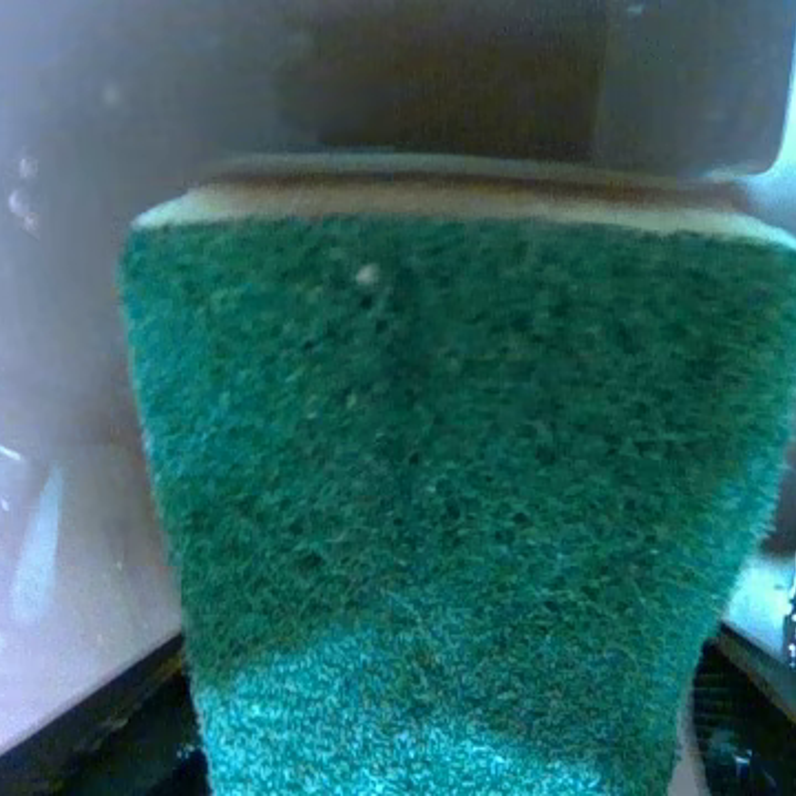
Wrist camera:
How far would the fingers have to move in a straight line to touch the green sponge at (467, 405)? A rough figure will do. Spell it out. two inches
